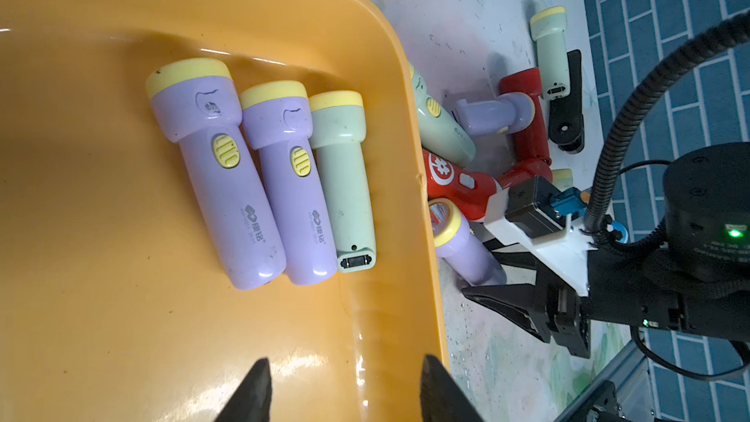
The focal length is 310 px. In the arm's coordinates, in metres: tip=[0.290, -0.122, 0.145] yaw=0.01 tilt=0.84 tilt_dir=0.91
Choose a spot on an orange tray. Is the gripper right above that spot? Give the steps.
Orange tray: pixel (84, 327)
Spot straight below the gripper: (230, 294)
Offset right in the image ≈ -0.073 m
Offset up in the image ≈ -0.008 m
Image right, in the arm's axes = (cos(yaw), sin(yaw)) = (cos(0.01), sin(0.01)) = (1.000, 0.010)
Image up, in the arm's axes = (-sin(yaw), cos(yaw)) = (-0.010, 1.000)
Move = offset right × image right + offset up × image up = -0.073 × (1.000, 0.010) + (-0.008) × (-0.010, 1.000) = (-0.073, -0.009) m
Target = tip + move = (0.290, -0.122) + (-0.073, -0.009) = (0.217, -0.131) m
Length of the move = √((-0.073)² + (-0.009)²) = 0.074 m
Lined up (within 0.02 m)? 0.074 ≥ 0.02, so no
